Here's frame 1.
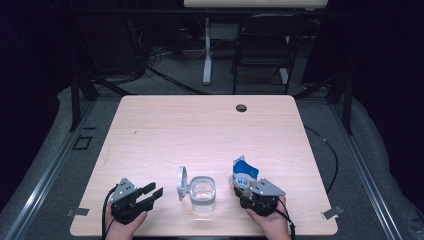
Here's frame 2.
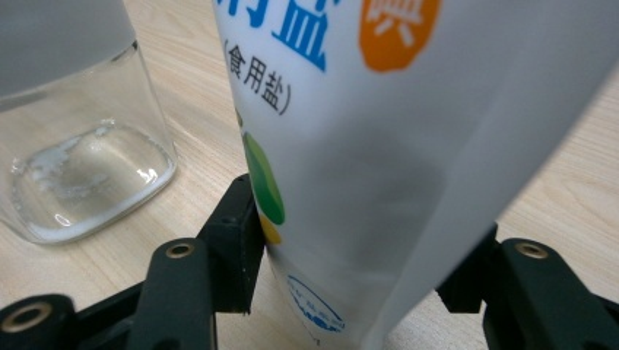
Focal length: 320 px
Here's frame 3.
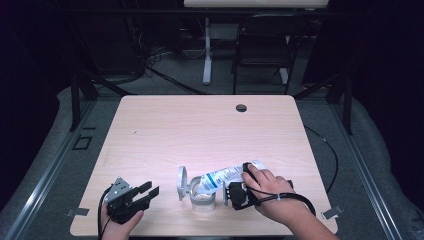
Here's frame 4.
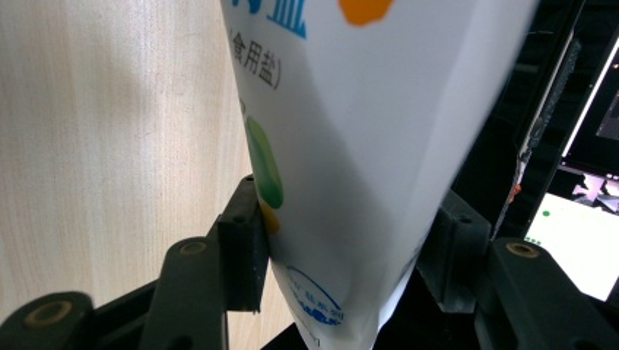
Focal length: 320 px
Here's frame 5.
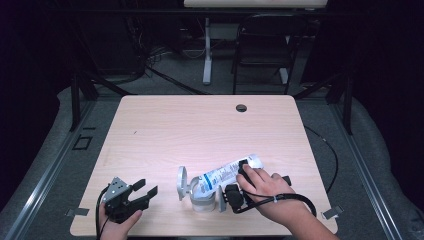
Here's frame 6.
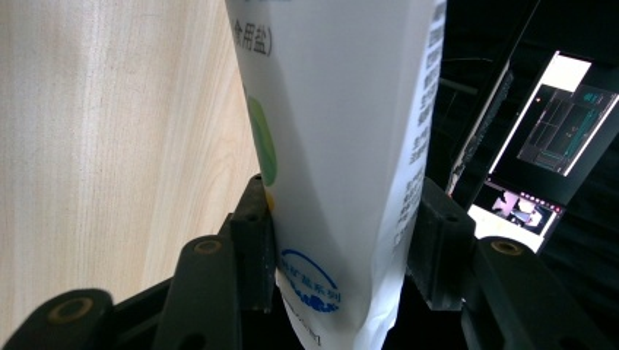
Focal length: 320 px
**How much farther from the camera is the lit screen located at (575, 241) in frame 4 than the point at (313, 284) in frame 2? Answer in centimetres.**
97.5 centimeters.

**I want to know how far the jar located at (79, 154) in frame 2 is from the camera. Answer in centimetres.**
16.8 centimeters.

